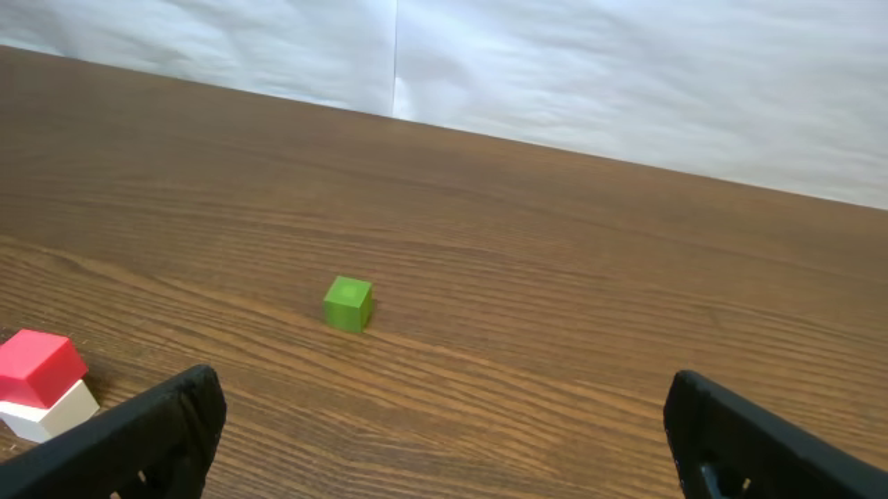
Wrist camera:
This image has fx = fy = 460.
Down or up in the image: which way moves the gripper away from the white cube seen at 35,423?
Up.
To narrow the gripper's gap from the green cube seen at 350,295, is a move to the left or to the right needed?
Left.
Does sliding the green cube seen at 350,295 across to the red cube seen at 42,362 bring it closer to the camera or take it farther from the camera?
Closer.
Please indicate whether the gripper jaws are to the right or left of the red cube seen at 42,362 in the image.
Right.
